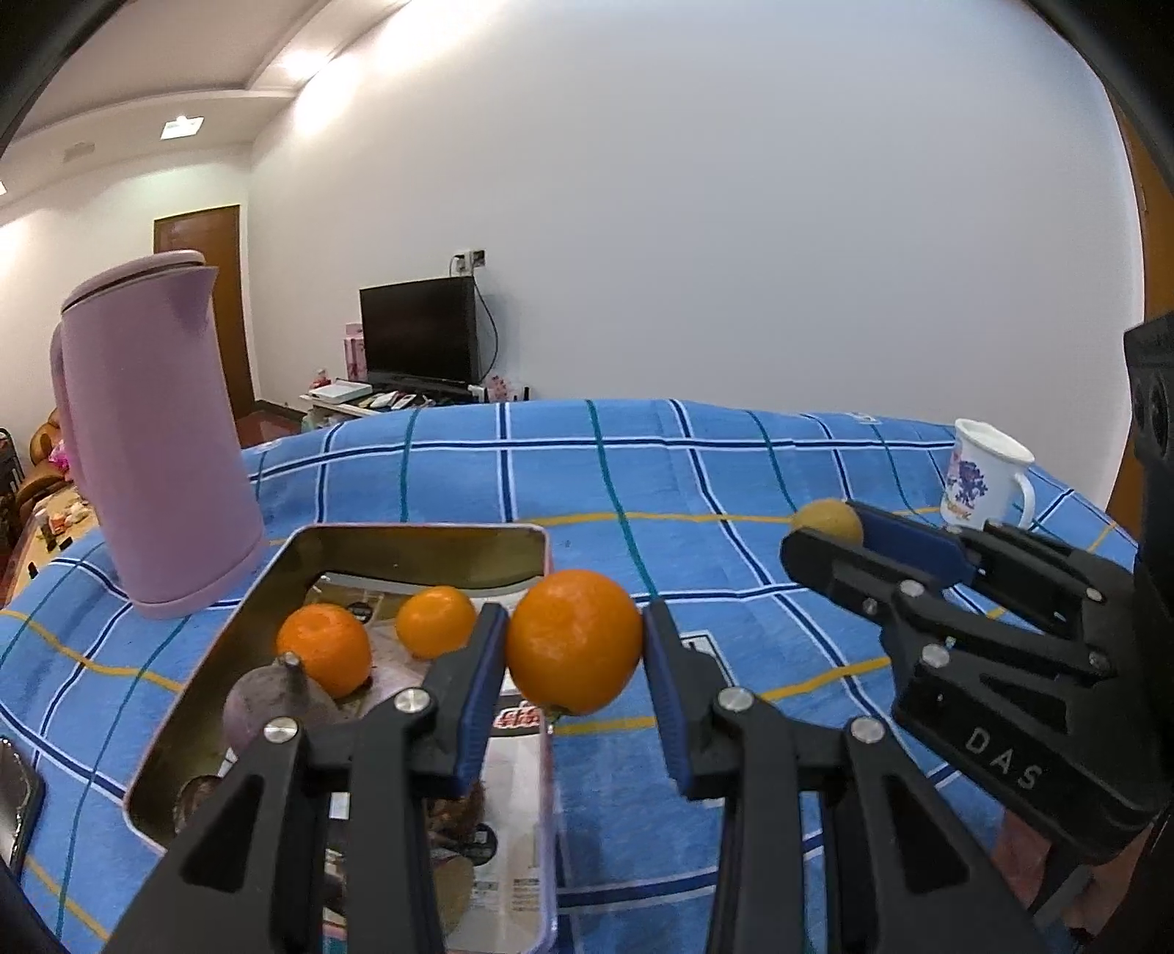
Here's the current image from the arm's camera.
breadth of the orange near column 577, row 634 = 3 cm
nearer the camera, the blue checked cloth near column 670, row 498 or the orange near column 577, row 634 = The orange
